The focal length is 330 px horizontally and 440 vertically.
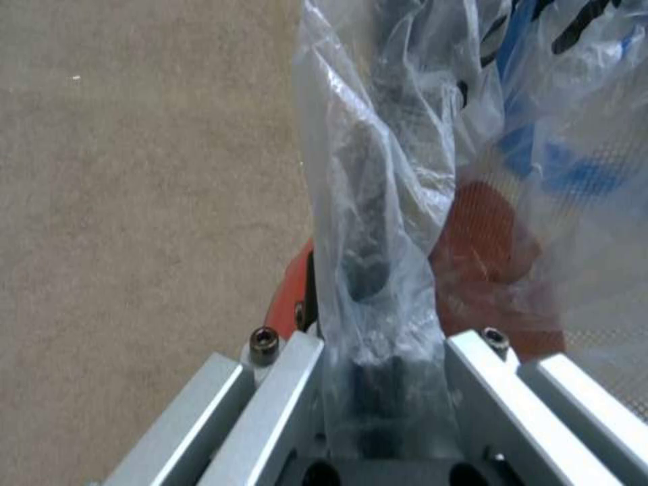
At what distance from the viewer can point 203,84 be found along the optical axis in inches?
24.17

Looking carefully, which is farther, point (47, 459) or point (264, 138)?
point (264, 138)

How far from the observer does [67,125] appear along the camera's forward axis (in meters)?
0.485

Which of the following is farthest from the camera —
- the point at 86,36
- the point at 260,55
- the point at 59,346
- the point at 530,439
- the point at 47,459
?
the point at 260,55

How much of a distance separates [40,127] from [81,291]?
0.675 feet

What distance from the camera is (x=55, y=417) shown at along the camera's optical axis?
14.06 inches

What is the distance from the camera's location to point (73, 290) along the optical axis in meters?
0.409

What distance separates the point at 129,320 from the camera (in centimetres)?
42.0

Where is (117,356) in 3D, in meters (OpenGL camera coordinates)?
(-0.254, -0.105, -0.401)

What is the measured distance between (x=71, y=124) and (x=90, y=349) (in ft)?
0.870

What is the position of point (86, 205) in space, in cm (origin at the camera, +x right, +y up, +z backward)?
(-33.0, 3.7, -45.4)

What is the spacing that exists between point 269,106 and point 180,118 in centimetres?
17.1

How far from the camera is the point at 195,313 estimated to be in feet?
1.491

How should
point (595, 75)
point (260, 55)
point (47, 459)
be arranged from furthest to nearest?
point (260, 55) > point (47, 459) > point (595, 75)

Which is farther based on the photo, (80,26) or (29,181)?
(80,26)

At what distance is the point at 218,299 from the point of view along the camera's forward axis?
474 millimetres

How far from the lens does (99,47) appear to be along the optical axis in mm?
557

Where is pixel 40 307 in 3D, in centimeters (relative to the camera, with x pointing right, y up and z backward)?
(-33.8, -5.9, -39.0)

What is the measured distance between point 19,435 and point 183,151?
0.342 m

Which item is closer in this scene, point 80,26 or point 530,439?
point 530,439

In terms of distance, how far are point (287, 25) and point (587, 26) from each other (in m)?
0.733

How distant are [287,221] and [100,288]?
27.8cm

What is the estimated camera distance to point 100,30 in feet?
1.879
